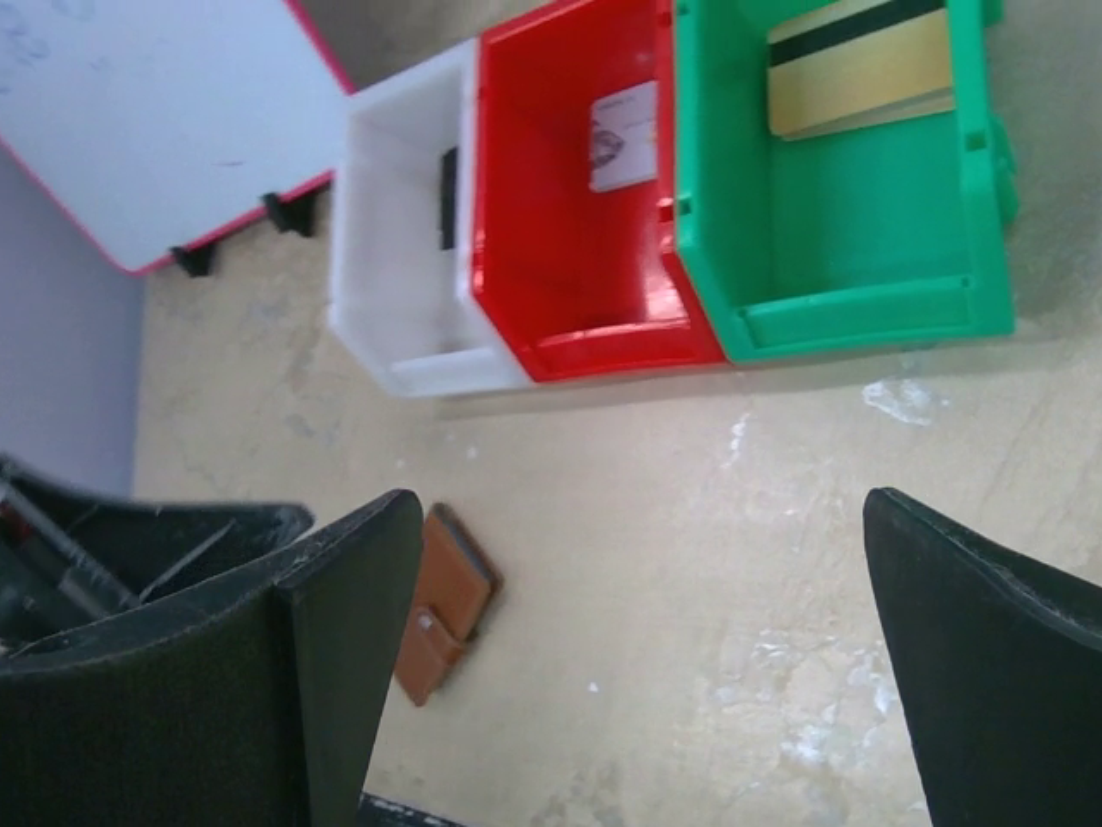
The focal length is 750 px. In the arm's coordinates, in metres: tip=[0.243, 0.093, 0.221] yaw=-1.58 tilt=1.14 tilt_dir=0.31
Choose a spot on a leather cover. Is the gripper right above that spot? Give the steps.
Leather cover: pixel (460, 581)
Where the gripper would land: (927, 518)
Gap right in the image ≈ -0.268 m
Gap up in the image ≈ -0.034 m
Image right, in the arm's axes = (cos(yaw), sin(yaw)) = (cos(-1.58), sin(-1.58)) = (-0.009, -1.000)
Image up, in the arm's axes = (-sin(yaw), cos(yaw)) = (1.000, -0.009)
Move = gap right × image right + gap up × image up = -0.268 × (-0.009, -1.000) + (-0.034) × (1.000, -0.009) = (-0.032, 0.268) m
New position = tip + move = (0.243, 0.093) + (-0.032, 0.268) = (0.211, 0.361) m
Distance to move = √((-0.032)² + 0.268²) = 0.270 m
Lined up (within 0.02 m)? 0.270 ≥ 0.02, so no
